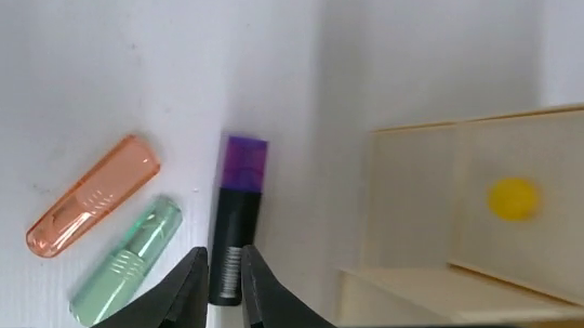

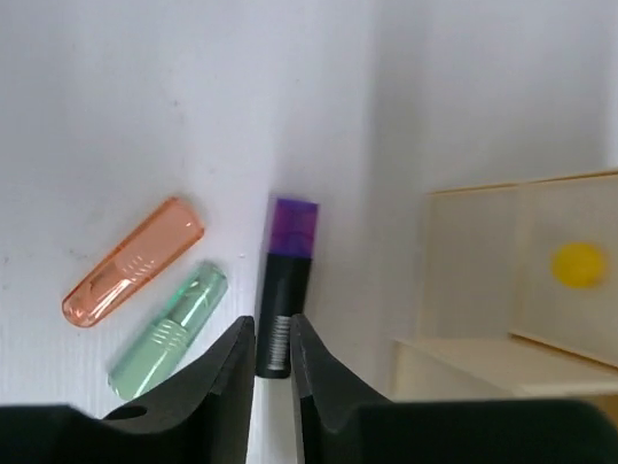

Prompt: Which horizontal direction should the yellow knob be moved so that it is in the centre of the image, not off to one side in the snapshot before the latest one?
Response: left

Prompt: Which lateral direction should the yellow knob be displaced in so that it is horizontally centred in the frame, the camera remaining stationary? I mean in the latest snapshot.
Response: left

